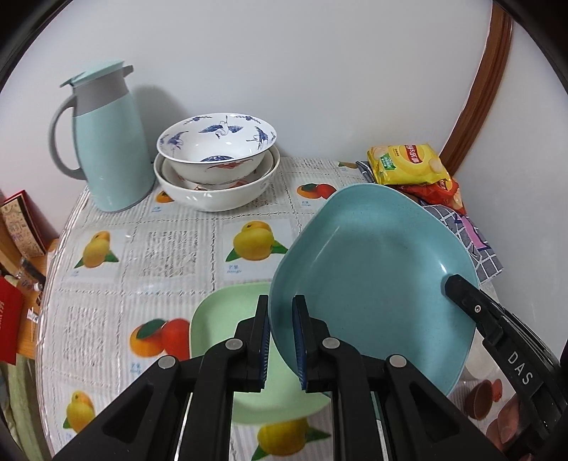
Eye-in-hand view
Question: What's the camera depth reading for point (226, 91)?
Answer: 31.6 centimeters

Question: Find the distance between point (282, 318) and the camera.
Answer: 12.0 centimeters

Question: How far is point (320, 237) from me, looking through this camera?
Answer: 14.0 centimeters

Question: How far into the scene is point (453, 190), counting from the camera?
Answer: 39.7 centimeters

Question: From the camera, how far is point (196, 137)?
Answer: 33.3 centimeters

